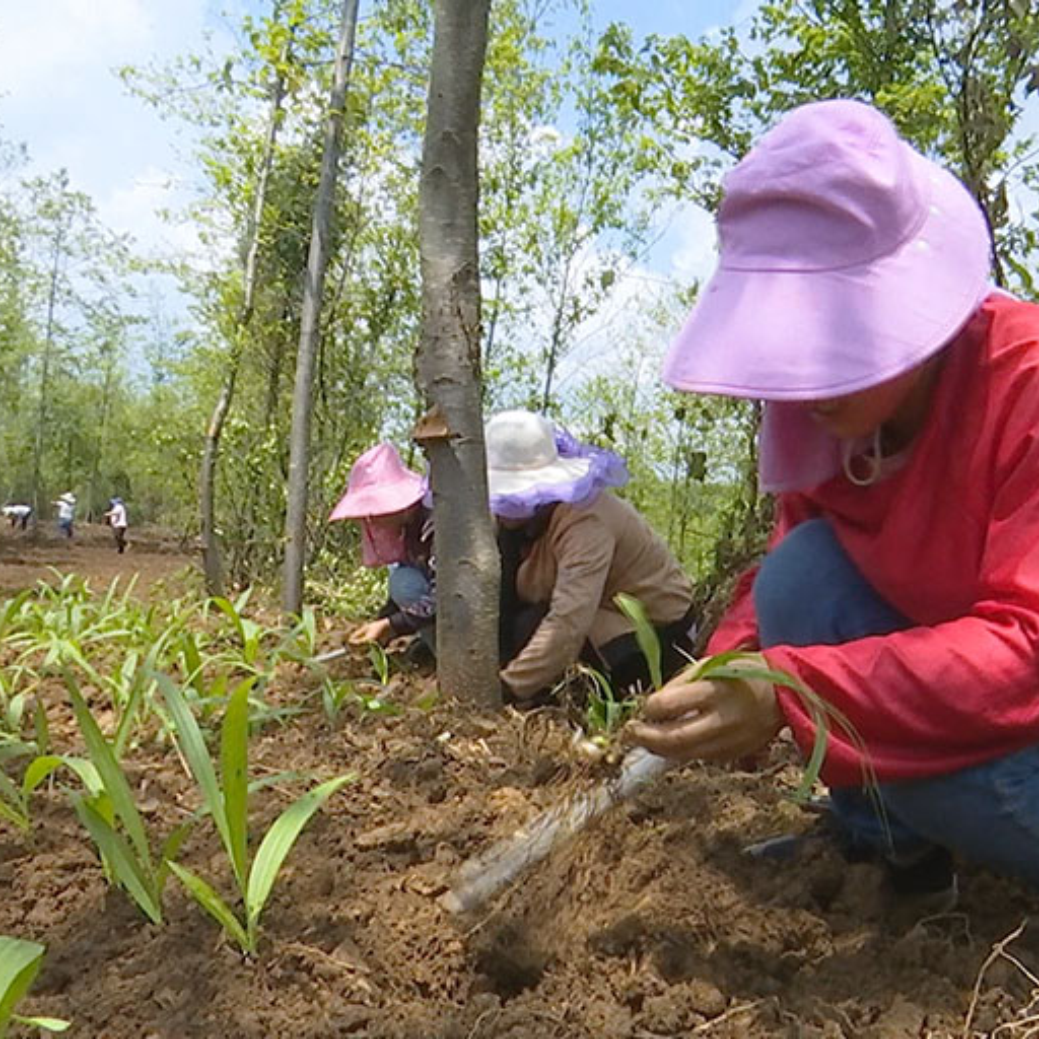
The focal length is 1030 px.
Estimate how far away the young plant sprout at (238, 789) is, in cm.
119.2
